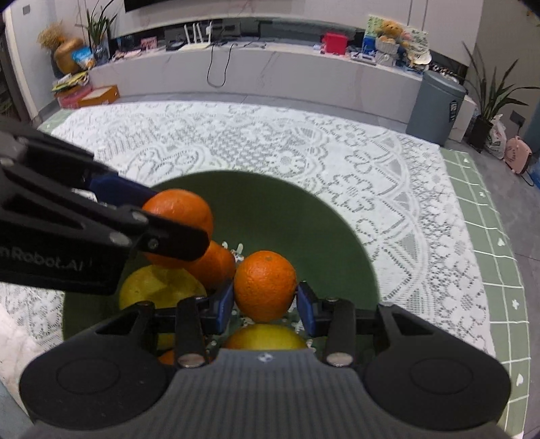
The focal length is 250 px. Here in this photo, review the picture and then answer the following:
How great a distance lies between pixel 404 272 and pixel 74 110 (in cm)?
85.1

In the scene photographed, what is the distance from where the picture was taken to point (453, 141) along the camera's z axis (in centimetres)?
119.7

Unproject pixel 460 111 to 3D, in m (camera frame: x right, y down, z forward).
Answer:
(1.150, -0.682, 1.043)

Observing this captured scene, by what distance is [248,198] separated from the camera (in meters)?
0.197

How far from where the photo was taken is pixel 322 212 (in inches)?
6.74

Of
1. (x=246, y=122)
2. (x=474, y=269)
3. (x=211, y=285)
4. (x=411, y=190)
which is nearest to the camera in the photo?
(x=211, y=285)

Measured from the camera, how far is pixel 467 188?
31.1 cm

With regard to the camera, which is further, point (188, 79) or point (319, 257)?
point (188, 79)

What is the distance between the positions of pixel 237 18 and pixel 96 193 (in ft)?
5.665

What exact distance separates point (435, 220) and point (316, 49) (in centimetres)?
139.7

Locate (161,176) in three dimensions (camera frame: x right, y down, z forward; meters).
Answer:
(-0.138, -0.067, 0.310)

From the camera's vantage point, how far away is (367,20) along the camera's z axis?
3.406ft

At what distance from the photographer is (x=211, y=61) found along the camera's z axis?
1260mm

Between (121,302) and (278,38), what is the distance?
175.5 centimetres

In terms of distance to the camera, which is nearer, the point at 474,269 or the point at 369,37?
the point at 474,269

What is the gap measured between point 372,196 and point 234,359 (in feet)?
0.924

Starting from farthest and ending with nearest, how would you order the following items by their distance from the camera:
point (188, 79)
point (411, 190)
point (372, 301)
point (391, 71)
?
point (188, 79)
point (391, 71)
point (411, 190)
point (372, 301)

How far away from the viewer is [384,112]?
1258mm

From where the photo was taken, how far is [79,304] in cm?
12.8

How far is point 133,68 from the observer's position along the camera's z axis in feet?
4.424

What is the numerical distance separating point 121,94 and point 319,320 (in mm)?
2130

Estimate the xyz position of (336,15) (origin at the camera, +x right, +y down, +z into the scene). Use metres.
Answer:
(0.423, -1.272, 1.072)

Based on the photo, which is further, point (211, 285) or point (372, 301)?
point (211, 285)
